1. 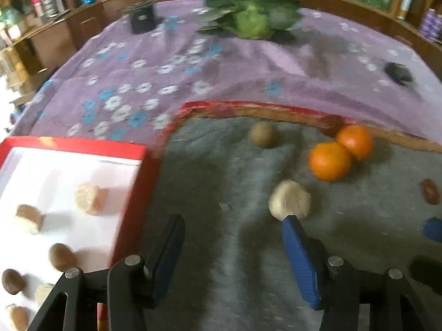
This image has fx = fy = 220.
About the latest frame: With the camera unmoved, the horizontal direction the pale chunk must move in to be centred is left.
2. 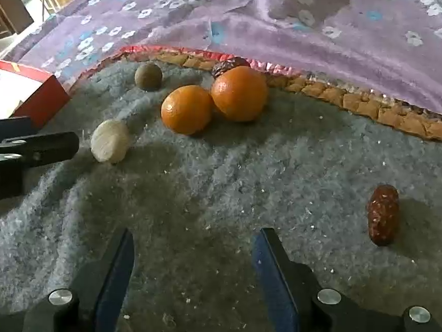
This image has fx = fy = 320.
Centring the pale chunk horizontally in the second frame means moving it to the right.
